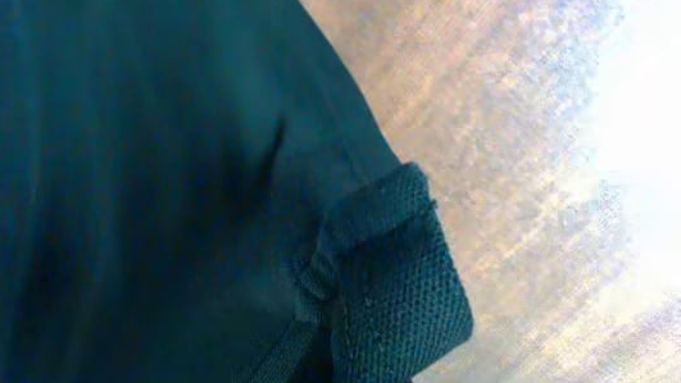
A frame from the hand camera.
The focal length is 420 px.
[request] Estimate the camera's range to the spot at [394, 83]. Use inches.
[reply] 8.2
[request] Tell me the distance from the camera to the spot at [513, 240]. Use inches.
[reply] 8.0
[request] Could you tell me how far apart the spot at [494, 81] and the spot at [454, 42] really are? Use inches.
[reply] 1.0
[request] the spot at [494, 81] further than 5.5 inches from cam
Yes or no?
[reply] yes
